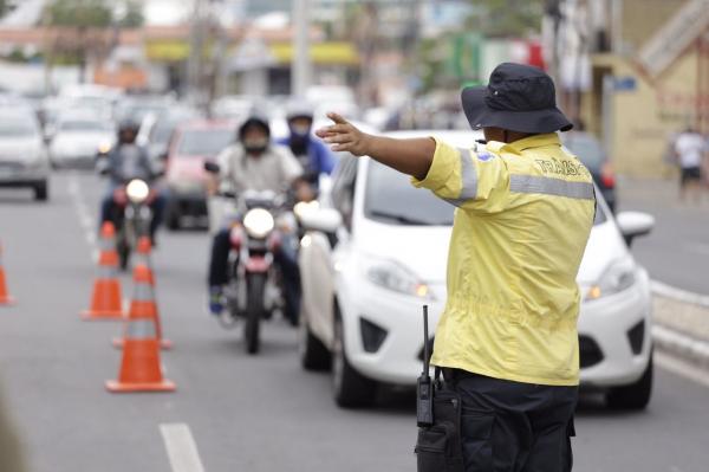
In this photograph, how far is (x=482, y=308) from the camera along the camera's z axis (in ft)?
17.2

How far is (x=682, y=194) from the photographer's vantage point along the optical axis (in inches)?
1577

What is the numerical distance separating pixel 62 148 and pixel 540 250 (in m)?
45.4

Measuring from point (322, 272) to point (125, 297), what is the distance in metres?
5.79

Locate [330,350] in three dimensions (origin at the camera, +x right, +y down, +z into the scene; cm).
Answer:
(-16, 76, 1198)

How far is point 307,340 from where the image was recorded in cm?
1198

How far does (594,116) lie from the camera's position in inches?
2381

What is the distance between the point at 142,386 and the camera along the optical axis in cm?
1089

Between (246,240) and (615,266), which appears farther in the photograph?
(246,240)

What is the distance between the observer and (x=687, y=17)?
53.9 metres

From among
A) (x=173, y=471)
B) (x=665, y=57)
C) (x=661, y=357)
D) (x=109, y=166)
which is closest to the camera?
(x=173, y=471)

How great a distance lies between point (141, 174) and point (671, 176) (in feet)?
116

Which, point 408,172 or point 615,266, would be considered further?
point 615,266

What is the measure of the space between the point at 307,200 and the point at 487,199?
8181 mm

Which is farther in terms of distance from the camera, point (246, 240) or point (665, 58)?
point (665, 58)

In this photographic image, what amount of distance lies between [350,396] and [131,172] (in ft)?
33.2

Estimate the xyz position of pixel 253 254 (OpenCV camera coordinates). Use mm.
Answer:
(-721, 135, 12945)

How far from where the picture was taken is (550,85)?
5.29 metres

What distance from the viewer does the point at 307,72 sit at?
175 ft

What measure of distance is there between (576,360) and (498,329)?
30cm

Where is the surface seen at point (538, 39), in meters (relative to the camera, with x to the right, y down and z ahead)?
(7.11, -7.59, 70.19)

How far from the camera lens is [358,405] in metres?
10.4

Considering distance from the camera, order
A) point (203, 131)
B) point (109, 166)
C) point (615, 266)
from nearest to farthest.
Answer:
1. point (615, 266)
2. point (109, 166)
3. point (203, 131)
